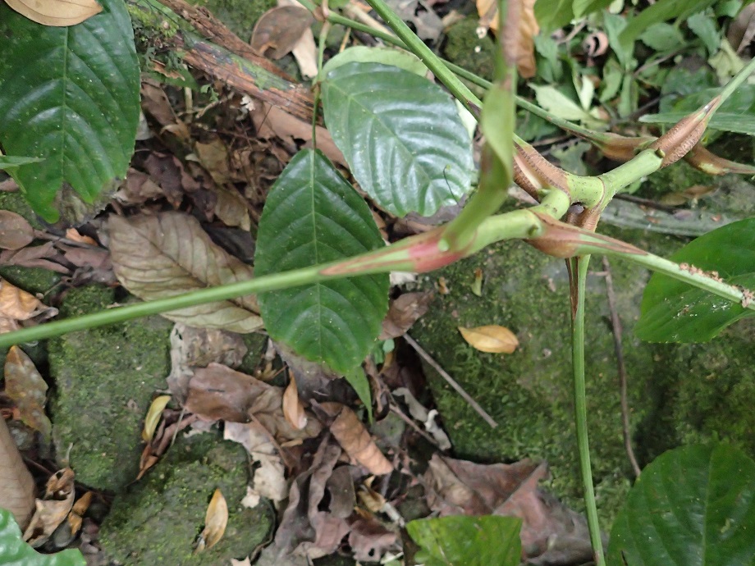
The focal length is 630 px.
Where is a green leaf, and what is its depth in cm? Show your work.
Position in the image: (318, 239)
Opposite edges: (302, 152), (338, 372)
Size in the image = √((338 - 302)² + (372 - 152)²) = 223 px
Actual size ≈ 14.3 cm
Distance = focal length · actual size / size in the image = 630 · 14.3 / 223 = 40.4 cm
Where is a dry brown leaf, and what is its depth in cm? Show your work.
Position in the image: (511, 500)
Opposite edges: (431, 464), (590, 548)
Size in the image = √((590 - 431)² + (548 - 464)²) = 180 px
Actual size ≈ 15.4 cm
Distance = focal length · actual size / size in the image = 630 · 15.4 / 180 = 53.9 cm
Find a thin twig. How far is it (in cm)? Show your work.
Position in the image: (620, 364)
Opposite edges: (605, 256), (634, 474)
Size in the image = √((634 - 605)² + (474 - 256)²) = 220 px
Actual size ≈ 19.0 cm
Distance = focal length · actual size / size in the image = 630 · 19.0 / 220 = 54.4 cm
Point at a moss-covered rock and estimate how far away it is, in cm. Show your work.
Position in the image: (106, 390)
Opposite edges: (98, 488), (112, 291)
Size in the image = √((112 - 98)² + (488 - 291)²) = 197 px
Actual size ≈ 16.0 cm
Distance = focal length · actual size / size in the image = 630 · 16.0 / 197 = 51.2 cm
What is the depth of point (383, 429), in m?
0.570
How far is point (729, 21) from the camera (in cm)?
59.4
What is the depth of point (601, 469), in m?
0.536
